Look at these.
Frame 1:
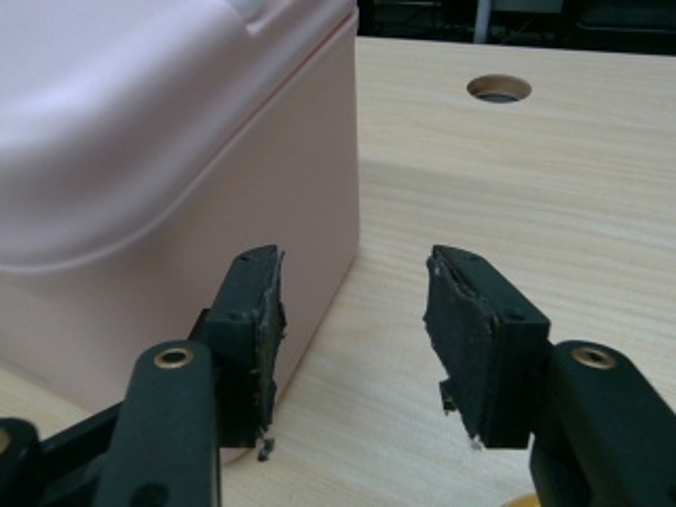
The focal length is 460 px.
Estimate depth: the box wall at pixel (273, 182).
Estimated at 5.9 inches.

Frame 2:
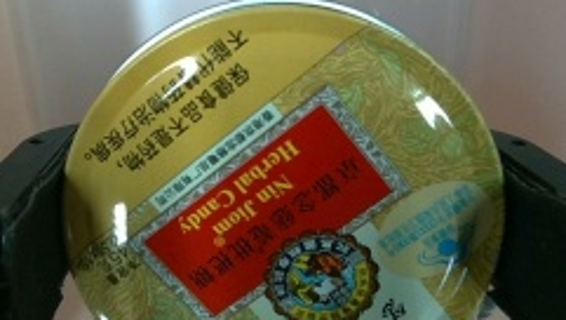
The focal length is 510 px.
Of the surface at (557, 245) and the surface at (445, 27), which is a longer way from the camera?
The farther one is the surface at (445, 27).

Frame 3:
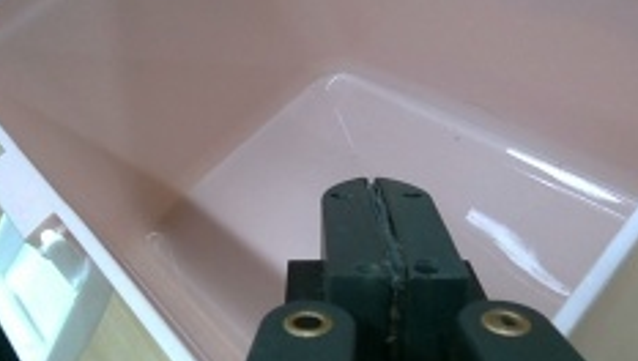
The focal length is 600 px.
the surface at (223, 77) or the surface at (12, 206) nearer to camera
The surface at (12, 206), by the look of it.

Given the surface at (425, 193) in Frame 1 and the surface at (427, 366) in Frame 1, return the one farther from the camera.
The more distant is the surface at (425, 193) in Frame 1.

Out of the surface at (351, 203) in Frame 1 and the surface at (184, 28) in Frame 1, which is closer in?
The surface at (184, 28) in Frame 1, it seems.

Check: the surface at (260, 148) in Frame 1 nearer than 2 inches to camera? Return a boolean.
False

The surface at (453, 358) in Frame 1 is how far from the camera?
Maybe 3.5 inches.

